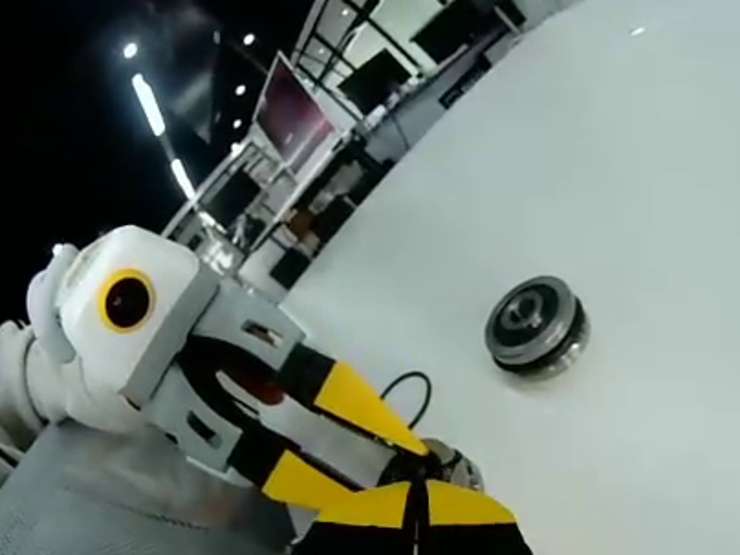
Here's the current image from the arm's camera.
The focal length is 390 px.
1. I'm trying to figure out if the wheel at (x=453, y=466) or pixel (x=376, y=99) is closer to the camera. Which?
The wheel at (x=453, y=466).
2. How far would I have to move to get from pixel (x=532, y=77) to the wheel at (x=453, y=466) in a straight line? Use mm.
~551 mm.
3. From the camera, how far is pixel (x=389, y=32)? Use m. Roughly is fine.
~3.51 m.
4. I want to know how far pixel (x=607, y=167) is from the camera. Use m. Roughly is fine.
~0.20 m.
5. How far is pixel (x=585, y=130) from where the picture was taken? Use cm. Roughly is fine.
~25 cm.
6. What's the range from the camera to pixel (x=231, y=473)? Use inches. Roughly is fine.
~6 in.
